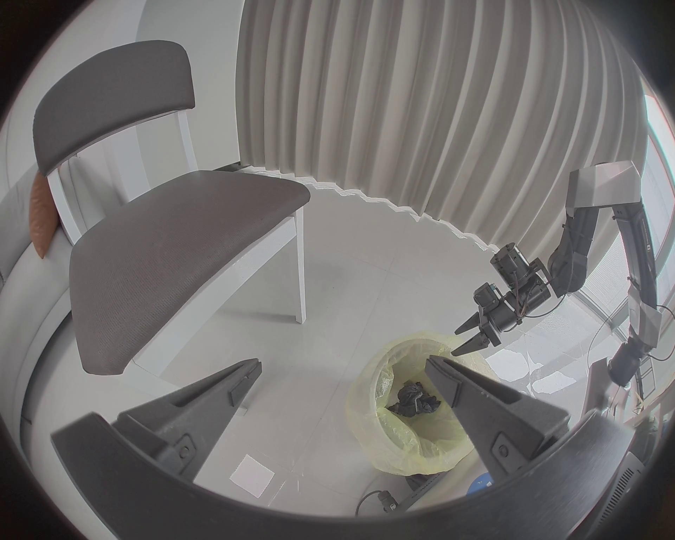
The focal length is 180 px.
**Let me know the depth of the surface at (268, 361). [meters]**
0.498 m

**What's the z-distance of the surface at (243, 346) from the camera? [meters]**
0.516 m

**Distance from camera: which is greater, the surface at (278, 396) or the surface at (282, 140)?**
the surface at (282, 140)

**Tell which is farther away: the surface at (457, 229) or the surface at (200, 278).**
the surface at (457, 229)

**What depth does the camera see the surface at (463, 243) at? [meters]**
1.133 m

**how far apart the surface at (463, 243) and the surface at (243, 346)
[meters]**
1.419 m

